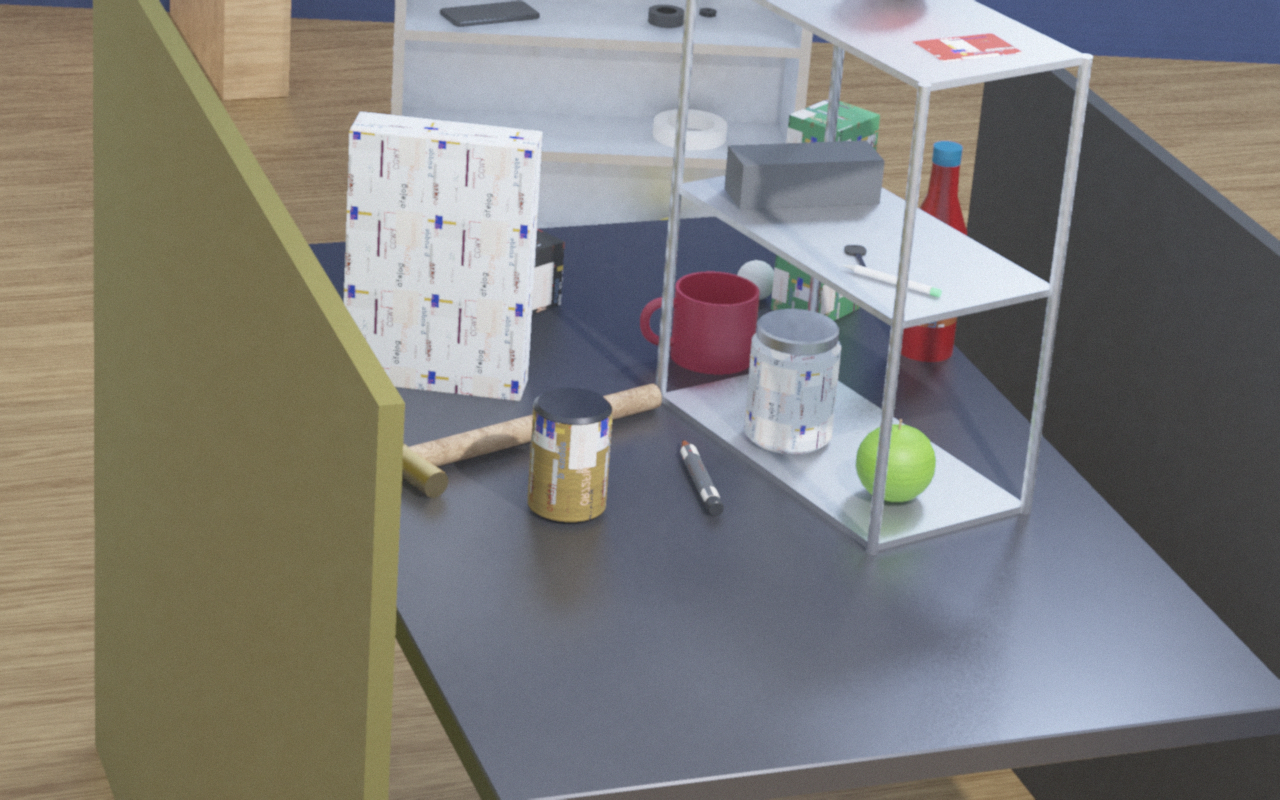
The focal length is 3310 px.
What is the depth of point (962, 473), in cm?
323.3
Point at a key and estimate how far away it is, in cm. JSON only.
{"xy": [856, 252], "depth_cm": 311.8}
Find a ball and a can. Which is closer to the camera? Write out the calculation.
Ball: at (759, 276), depth ≈ 356.9 cm
Can: at (569, 455), depth ≈ 306.1 cm
Depths: 306.1 < 356.9
Answer: can
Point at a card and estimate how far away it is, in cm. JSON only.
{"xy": [967, 47], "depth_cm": 298.1}
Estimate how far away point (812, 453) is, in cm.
325.0
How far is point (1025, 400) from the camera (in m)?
3.820
